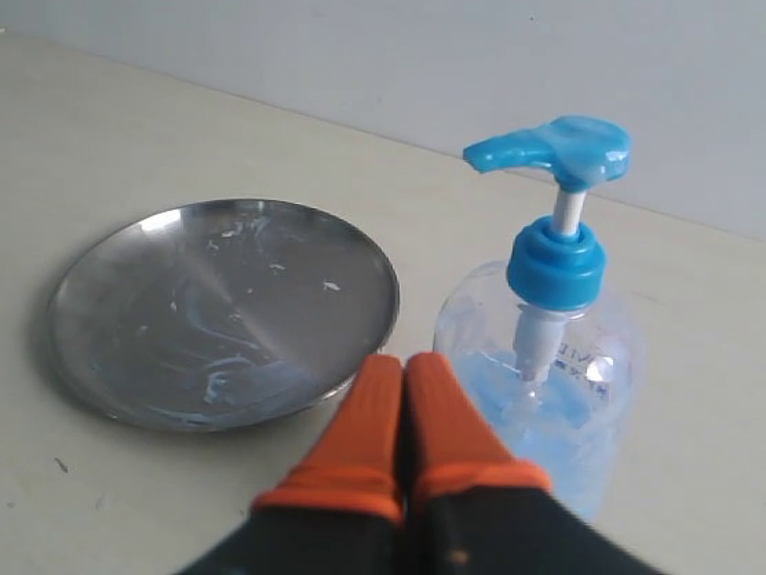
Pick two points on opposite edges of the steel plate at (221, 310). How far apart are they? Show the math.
Real size ≈ 25.6 cm
Edges: (48, 330), (399, 301)
Size in pixels = √((399 − 48)² + (330 − 301)²) = 352 px
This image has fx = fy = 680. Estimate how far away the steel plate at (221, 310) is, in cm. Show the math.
Distance from the camera = focal length × real size ÷ size in pixels = 680 × 25.6 ÷ 352 = 49.5 cm
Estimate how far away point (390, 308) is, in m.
0.533
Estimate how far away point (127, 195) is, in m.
0.657
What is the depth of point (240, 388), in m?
0.470
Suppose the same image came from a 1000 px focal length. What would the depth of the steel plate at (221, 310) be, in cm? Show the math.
Distance from the camera = focal length × real size ÷ size in pixels = 1000 × 25.6 ÷ 352 = 72.7 cm
